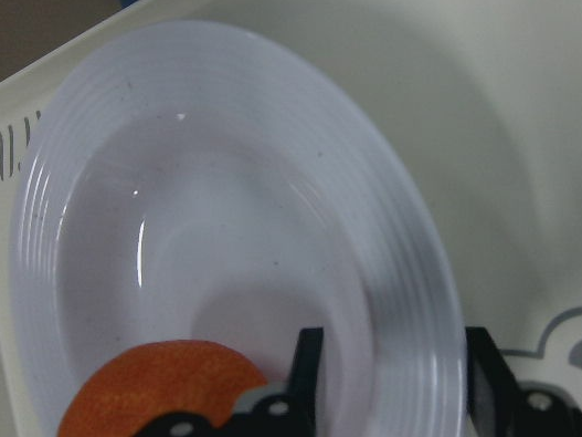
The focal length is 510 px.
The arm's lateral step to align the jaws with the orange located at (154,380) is 8 cm left.
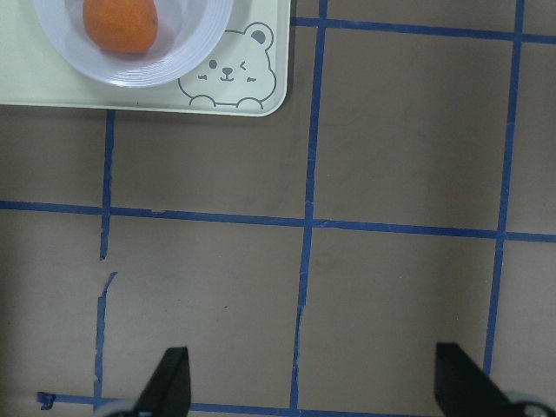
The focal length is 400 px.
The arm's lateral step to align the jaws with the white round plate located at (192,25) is 12 cm left.
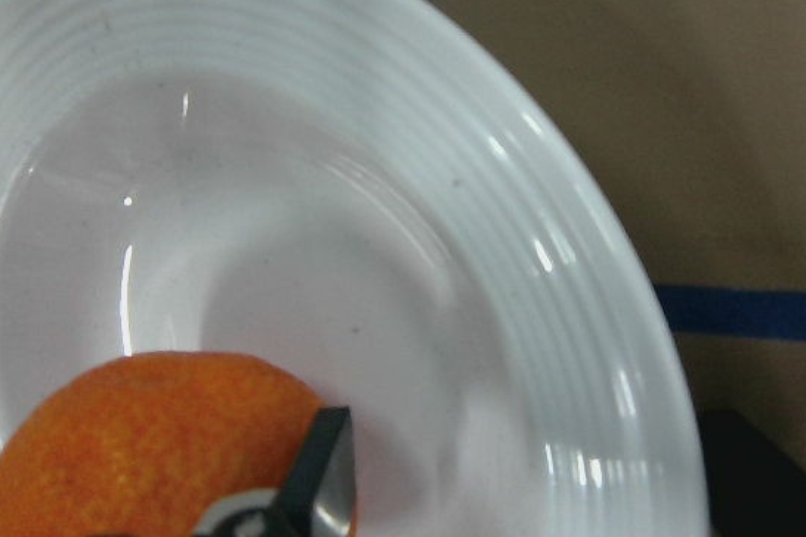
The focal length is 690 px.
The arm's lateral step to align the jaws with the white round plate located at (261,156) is 6 cm left.
